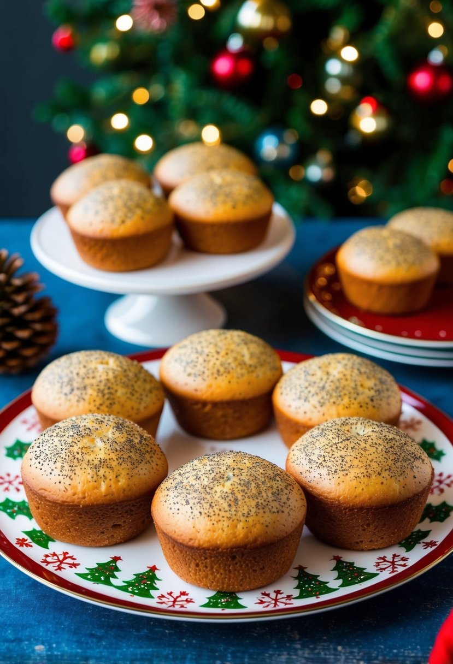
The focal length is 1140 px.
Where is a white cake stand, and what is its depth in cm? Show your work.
Location: (164, 283)
Edge pixels: (50, 271), (286, 255)
Size in the image = √((286 − 50)² + (271 − 255)²) = 237 px
Physical size ≈ 20.9 cm
Distance from the camera = focal length × physical size ÷ size in the image = 1140 × 20.9 ÷ 237 = 100.5 cm
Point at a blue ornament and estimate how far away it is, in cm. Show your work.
Location: (277, 147)
Edge pixels: (253, 148), (298, 145)
Size in the image = √((298 − 253)² + (148 − 145)²) = 45 px
Physical size ≈ 5.3 cm
Distance from the camera = focal length × physical size ÷ size in the image = 1140 × 5.3 ÷ 45 = 134.3 cm
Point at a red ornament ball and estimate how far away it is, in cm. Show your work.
Location: (233, 67)
Edge pixels: (212, 76), (253, 58)
Size in the image = √((253 − 212)² + (76 − 58)²) = 45 px
Physical size ≈ 5.1 cm
Distance from the camera = focal length × physical size ÷ size in the image = 1140 × 5.1 ÷ 45 = 129.2 cm
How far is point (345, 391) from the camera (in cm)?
82.7
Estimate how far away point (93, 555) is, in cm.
75.1
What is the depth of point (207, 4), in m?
1.29
